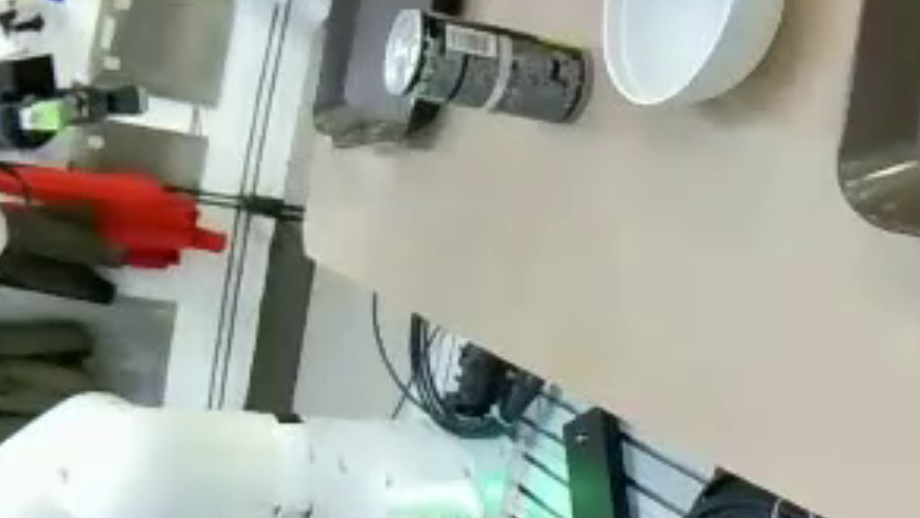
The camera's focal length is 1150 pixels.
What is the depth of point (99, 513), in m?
0.869
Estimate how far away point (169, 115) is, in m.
3.767
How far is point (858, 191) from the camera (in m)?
0.441
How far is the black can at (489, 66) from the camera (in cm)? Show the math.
Actual size ~ 12.1 cm
Opposite edges: (388, 49), (587, 84)
Size in the image = sqrt((587 - 388)**2 + (84 - 49)**2) = 202 px
Distance from the camera = focal length * actual size / size in the image = 1150 * 12.1 / 202 = 68.9 cm
